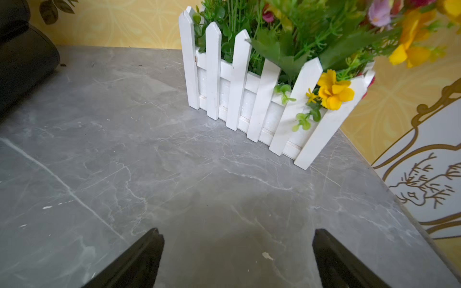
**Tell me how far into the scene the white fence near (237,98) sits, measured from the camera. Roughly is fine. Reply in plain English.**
It's about 208 millimetres away.

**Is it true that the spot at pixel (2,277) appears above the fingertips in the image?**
No.

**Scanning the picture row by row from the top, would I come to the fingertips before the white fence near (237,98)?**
No.

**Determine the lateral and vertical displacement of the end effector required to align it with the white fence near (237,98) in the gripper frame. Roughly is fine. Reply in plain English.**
Needs 2 millimetres to the right and 45 millimetres up to point at the white fence near (237,98).

